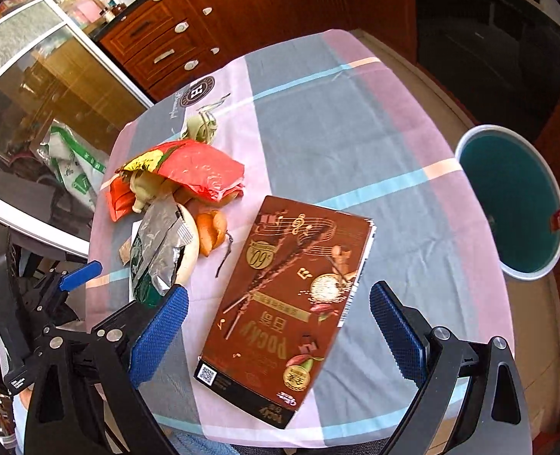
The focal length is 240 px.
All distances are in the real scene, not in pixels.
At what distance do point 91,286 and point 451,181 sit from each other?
553 mm

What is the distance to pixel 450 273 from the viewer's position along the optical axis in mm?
164

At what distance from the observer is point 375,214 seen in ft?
0.676

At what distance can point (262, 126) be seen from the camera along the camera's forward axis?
0.956 feet

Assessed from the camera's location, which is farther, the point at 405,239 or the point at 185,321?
the point at 185,321

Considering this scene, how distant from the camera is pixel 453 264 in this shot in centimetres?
16.5

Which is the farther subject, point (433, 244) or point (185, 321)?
point (185, 321)

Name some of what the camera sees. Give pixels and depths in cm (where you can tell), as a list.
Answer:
- foil pouch [156, 250]: 20.8 cm
- teal bin [513, 204]
- brown Pocky box [283, 308]: 18.1 cm

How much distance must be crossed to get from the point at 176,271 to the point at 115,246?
0.711 ft

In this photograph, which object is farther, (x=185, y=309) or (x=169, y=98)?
(x=169, y=98)

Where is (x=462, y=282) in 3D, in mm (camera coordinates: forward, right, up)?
(156, 160, -49)

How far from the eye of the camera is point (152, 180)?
0.261m

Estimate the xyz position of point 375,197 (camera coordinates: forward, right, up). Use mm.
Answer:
(211, 92, 28)

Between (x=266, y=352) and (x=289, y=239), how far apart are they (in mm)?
96

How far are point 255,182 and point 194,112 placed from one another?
220 millimetres

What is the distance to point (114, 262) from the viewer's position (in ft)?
1.014

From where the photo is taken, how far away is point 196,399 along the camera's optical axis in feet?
0.643

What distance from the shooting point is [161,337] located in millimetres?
81
